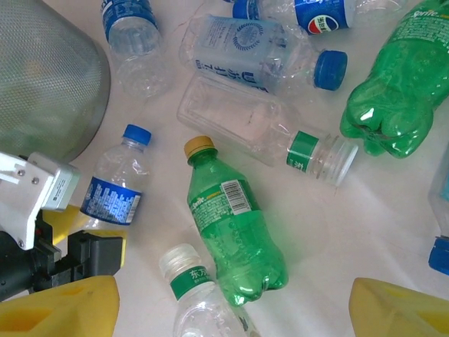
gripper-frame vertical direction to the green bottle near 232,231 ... down
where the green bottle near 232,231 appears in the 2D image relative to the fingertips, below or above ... above
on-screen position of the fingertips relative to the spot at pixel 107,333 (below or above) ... above
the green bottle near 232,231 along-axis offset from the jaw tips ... 138 mm
